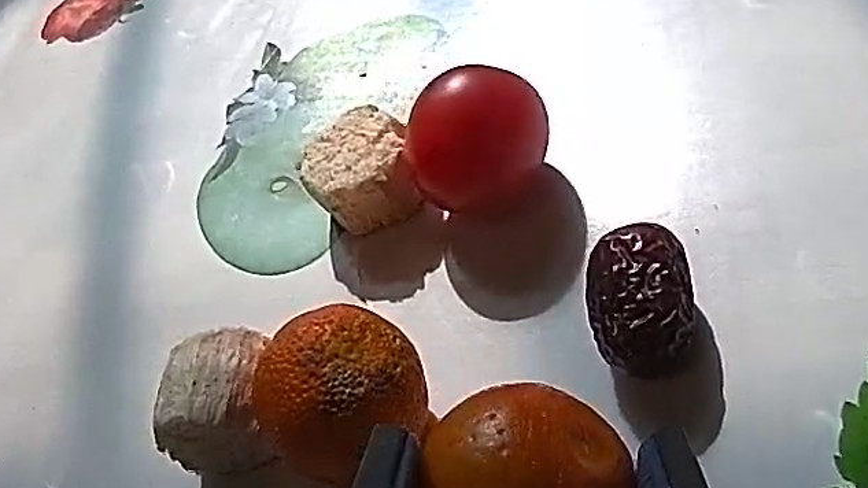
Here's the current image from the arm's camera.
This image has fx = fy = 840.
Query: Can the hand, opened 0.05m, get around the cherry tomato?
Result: Yes
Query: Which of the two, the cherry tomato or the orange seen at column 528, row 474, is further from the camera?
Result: The cherry tomato sits farther back.
